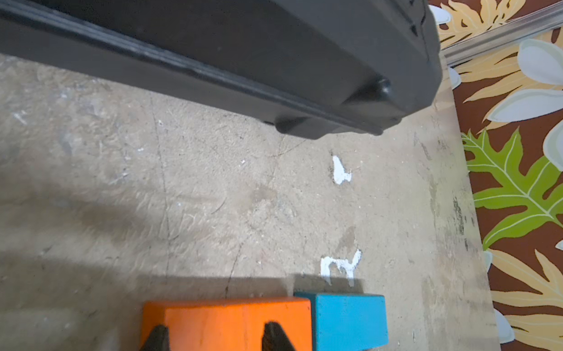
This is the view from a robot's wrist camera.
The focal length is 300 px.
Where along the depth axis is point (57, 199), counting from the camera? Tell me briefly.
It's roughly 8.6 cm from the lens.
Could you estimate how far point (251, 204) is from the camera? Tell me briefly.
The camera is 16.2 cm from point (251, 204).
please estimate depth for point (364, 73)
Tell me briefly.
Approximately 12.8 cm.
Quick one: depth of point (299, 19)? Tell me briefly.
That's 8.5 cm.
